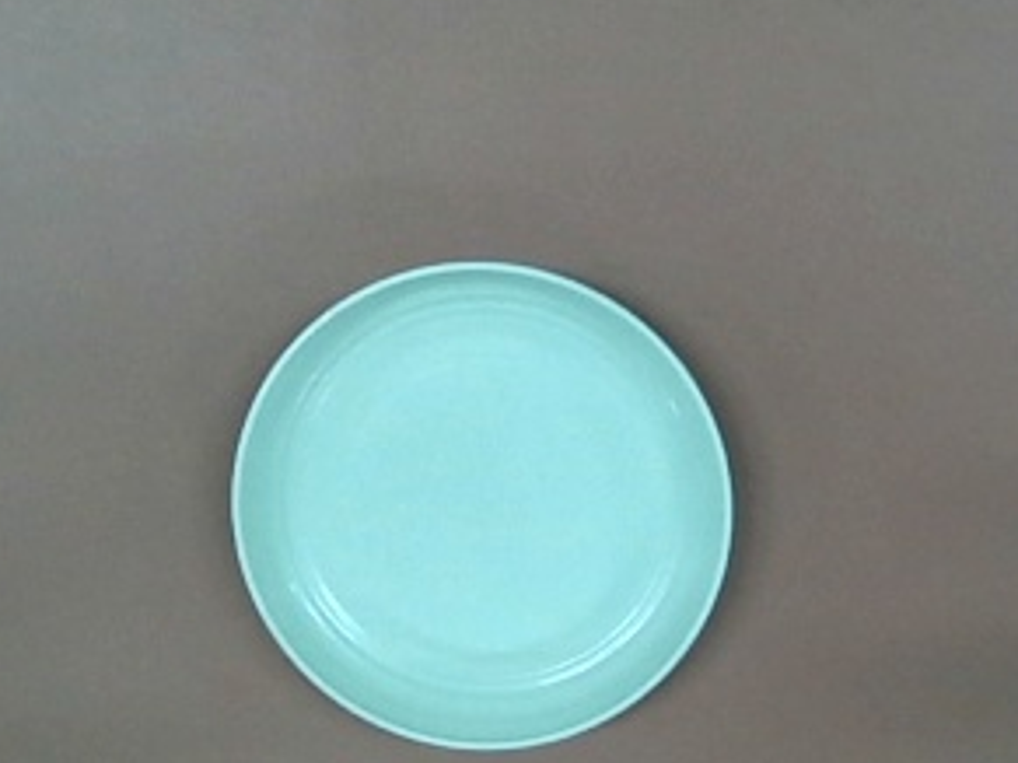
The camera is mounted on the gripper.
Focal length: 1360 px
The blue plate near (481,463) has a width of 19.7 centimetres.
